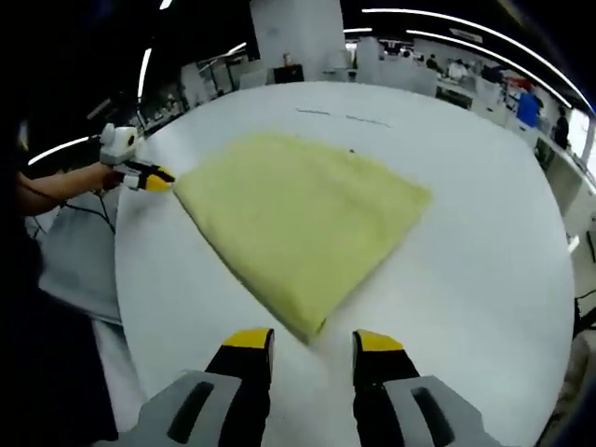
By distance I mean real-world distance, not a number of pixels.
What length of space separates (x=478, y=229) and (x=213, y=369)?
256 millimetres

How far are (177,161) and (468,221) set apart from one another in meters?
0.60

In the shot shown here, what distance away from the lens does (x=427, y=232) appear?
169 mm

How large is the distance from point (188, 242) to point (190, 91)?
6.17 meters

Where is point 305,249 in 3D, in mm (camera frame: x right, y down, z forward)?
(-2, 9, 173)

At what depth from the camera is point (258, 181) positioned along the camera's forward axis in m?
0.25

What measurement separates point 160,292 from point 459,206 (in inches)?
14.07

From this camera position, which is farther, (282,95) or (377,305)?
(282,95)

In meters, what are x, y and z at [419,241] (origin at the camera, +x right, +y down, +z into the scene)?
(0.103, 0.002, 0.164)

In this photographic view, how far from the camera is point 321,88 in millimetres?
747

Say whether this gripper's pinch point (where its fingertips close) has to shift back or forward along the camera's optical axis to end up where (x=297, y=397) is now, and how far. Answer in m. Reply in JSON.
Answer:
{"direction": "back", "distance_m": 0.026}

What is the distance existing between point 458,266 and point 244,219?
223 mm

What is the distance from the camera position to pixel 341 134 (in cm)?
32.7

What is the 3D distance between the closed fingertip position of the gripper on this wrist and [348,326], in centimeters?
1.9

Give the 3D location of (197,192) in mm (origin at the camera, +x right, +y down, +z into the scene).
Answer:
(-174, -74, 270)

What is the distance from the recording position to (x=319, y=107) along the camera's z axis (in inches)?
18.65

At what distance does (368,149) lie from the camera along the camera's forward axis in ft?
0.92

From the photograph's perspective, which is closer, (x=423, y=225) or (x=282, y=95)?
(x=423, y=225)

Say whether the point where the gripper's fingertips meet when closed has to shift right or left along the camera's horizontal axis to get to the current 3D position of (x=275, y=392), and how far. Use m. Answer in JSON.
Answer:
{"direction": "left", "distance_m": 0.034}

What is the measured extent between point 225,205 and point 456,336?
0.912ft

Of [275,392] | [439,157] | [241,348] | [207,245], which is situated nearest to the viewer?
[241,348]

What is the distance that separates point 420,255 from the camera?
0.16m

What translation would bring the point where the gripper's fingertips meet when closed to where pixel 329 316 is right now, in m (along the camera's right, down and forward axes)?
(0.004, 0.001, 0.009)

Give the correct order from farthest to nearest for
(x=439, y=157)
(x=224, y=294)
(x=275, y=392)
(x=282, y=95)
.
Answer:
(x=282, y=95)
(x=439, y=157)
(x=224, y=294)
(x=275, y=392)

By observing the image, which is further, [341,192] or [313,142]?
[313,142]

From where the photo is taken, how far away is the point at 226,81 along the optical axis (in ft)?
12.59

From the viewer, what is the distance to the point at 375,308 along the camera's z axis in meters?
0.14
